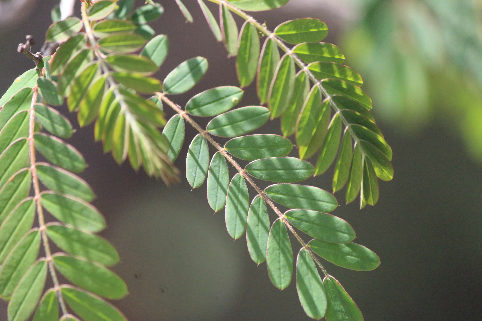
What's the grasp width for the green leaflet located at column 302, row 197?
I'd put it at 0.7 centimetres.
The plant stem located at column 39, row 202 — how wide is it in reality?
I'd put it at 0.1 centimetres.
Need depth of the plant stem located at column 39, row 202 from the camera.
The camera is 12.4 centimetres from the plant stem located at column 39, row 202.
Measure the green leaflet located at column 302, row 197 for me, longest side.
Estimated 2.2 centimetres.
